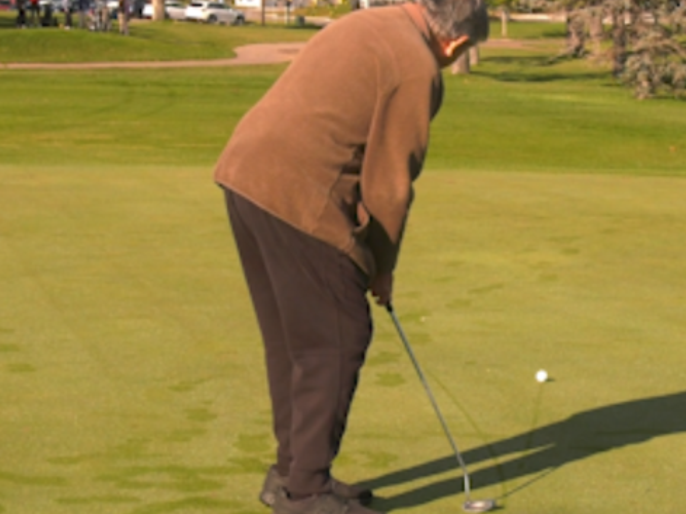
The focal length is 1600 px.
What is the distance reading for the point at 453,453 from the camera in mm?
6469

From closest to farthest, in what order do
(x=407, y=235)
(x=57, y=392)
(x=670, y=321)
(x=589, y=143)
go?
(x=57, y=392), (x=670, y=321), (x=407, y=235), (x=589, y=143)

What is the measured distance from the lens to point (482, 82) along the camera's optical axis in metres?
47.6

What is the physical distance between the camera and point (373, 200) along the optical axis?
5290 millimetres

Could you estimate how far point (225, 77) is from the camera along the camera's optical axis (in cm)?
4626

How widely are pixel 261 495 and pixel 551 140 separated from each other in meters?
21.8

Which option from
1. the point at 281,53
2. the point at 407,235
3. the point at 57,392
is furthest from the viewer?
the point at 281,53

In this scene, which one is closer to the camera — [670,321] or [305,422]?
[305,422]

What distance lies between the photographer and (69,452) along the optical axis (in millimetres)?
6370

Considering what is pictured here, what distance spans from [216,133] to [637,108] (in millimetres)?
13846

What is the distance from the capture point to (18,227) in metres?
12.6

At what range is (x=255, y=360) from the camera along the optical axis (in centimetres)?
809

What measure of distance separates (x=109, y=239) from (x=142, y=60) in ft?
147

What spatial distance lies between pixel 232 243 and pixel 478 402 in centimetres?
482

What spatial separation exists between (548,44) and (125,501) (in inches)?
2888

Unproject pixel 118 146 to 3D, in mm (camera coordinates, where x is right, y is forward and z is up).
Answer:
(-3243, 23603, 1604)

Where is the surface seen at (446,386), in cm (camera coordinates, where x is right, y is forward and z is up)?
(49, 754, -61)

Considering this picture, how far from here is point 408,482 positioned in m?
6.07

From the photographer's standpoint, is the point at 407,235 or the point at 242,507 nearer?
the point at 242,507

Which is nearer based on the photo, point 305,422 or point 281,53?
point 305,422

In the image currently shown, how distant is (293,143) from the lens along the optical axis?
526 centimetres

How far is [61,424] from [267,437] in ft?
2.86

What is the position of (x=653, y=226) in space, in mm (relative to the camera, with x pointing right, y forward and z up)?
(2541, 13002, 253)
